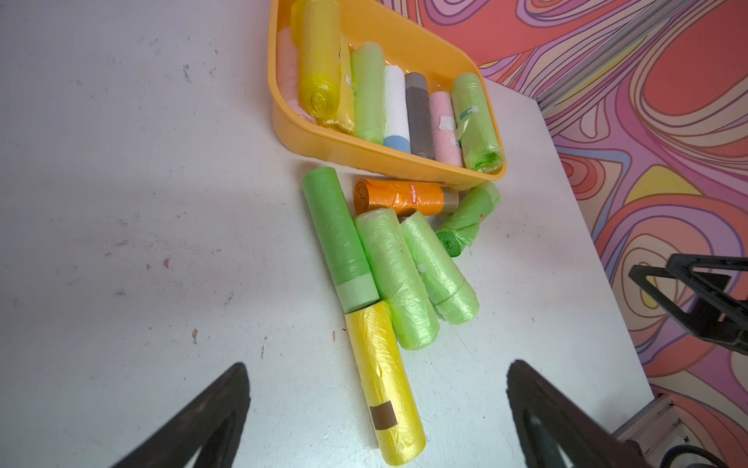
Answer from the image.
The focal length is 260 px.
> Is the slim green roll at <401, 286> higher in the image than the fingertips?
yes
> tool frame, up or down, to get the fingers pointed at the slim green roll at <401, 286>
down
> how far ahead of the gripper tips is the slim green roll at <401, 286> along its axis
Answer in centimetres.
16 centimetres
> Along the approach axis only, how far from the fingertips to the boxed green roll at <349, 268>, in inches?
6 inches
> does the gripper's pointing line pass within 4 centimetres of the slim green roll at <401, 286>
no
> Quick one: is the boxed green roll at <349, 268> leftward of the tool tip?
yes
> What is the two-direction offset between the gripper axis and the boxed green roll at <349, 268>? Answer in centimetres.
3 centimetres to the left and 7 centimetres down
